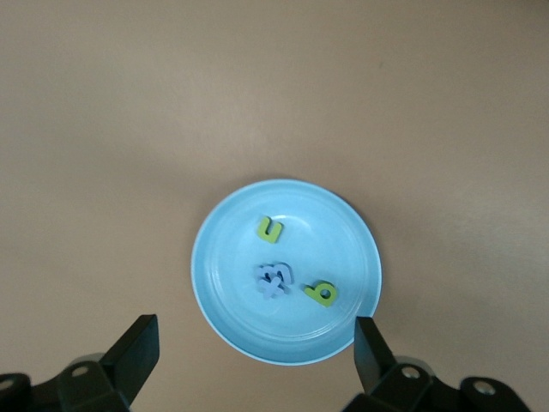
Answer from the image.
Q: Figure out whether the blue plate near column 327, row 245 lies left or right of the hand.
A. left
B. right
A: B. right
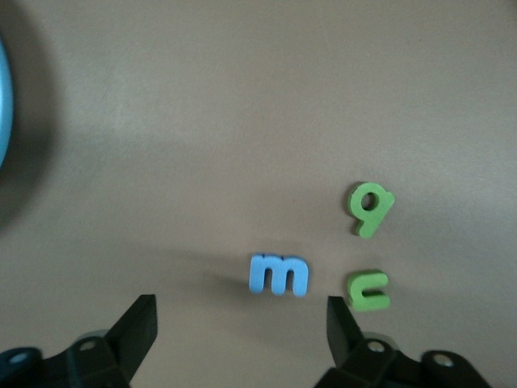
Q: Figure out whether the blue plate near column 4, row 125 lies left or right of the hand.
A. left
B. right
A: A. left
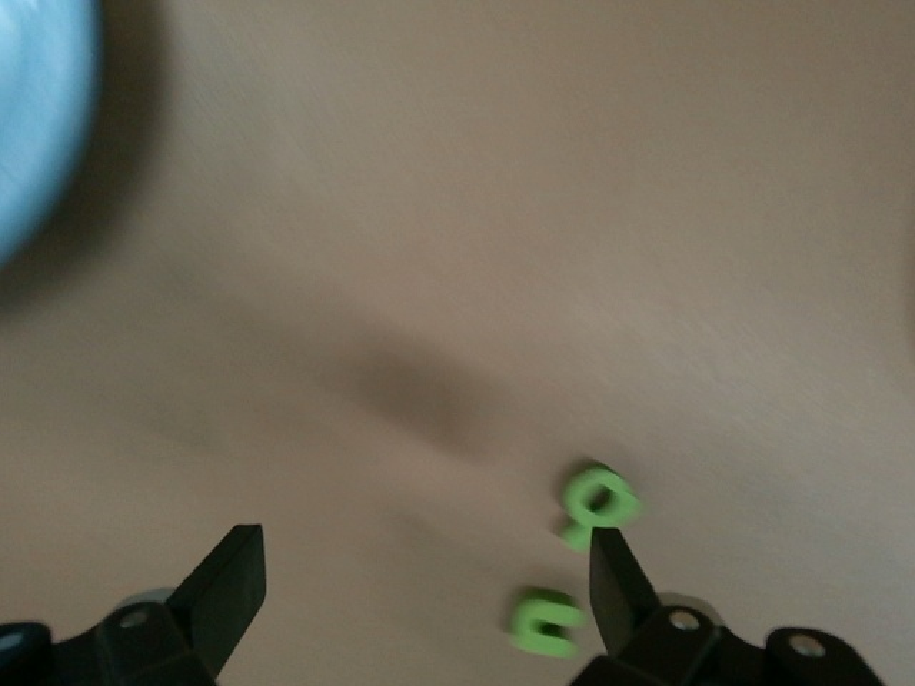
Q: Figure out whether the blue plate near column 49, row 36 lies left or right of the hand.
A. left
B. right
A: A. left
